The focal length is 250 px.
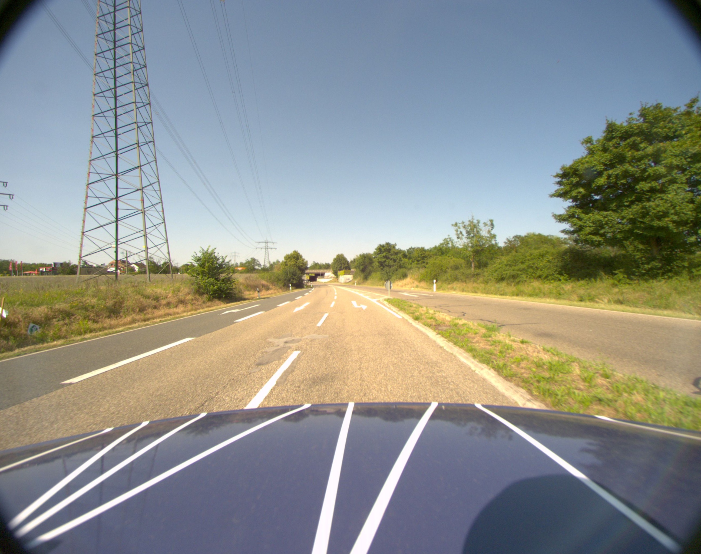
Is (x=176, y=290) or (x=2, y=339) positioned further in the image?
(x=176, y=290)

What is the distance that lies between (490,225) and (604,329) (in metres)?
16.9

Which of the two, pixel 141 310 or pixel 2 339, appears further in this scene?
pixel 141 310

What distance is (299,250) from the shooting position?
57365 millimetres

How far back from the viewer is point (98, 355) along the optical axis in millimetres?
6317

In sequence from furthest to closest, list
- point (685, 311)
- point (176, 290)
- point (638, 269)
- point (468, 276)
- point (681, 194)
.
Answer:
1. point (468, 276)
2. point (176, 290)
3. point (638, 269)
4. point (681, 194)
5. point (685, 311)

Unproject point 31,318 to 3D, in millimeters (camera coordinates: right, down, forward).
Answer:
(-11736, 1428, 9014)

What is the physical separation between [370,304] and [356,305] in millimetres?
919

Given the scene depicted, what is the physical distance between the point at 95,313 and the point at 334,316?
10719mm

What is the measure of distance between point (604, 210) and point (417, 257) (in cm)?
5511

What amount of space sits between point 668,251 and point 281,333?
1801 centimetres

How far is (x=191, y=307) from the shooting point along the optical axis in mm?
16298

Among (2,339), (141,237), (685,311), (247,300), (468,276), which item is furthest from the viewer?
(141,237)

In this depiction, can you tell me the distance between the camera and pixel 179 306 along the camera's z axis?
16120 mm

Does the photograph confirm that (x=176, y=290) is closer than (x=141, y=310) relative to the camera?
No

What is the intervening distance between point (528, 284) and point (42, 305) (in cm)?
2679

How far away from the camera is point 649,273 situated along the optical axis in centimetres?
1132

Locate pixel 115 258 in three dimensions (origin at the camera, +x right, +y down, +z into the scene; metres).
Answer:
(-30.66, -2.81, 31.99)

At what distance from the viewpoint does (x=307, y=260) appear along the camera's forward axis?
190 ft

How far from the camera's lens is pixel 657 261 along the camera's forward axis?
11.3 m

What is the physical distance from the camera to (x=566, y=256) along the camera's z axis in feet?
52.5

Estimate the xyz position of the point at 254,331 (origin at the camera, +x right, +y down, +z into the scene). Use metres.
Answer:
(-3.43, 1.81, 8.65)

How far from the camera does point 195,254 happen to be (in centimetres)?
1989
